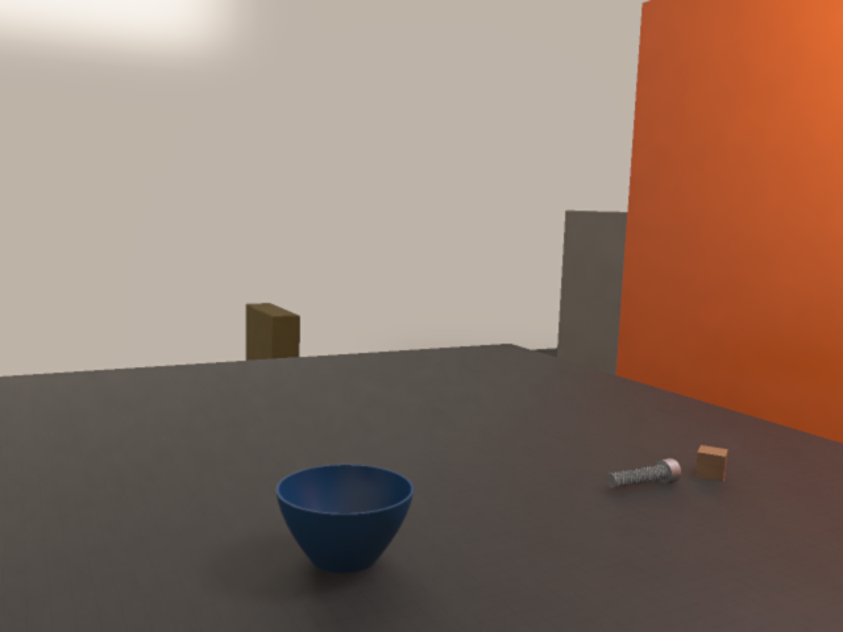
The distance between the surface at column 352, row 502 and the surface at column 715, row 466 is 31.2 cm.
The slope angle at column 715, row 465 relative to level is 90°.
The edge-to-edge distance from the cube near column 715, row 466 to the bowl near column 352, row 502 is 27.9 cm.
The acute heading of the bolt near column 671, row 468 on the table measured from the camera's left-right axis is 27°.
